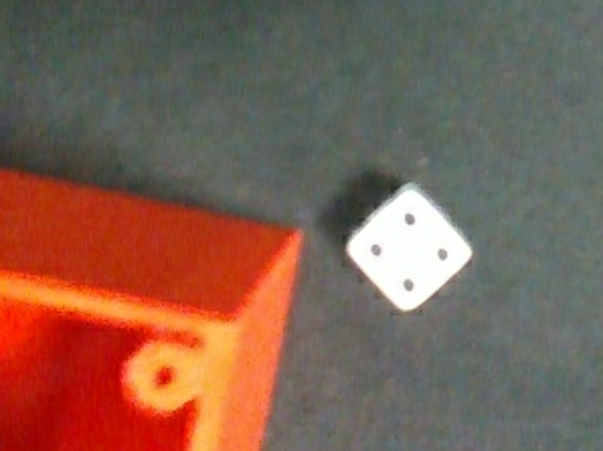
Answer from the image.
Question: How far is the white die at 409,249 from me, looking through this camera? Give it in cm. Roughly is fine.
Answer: 22 centimeters

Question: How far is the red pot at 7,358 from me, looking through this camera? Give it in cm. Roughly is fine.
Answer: 23 centimeters

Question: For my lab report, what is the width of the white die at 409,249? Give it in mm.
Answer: 18 millimeters

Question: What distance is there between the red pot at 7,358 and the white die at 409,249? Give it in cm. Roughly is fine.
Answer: 8 centimeters

